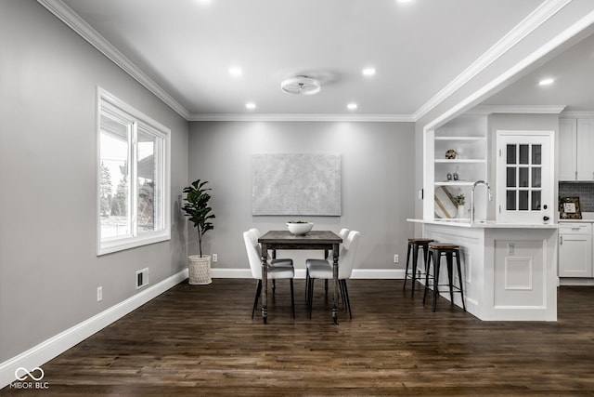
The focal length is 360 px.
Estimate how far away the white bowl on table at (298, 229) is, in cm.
413.3
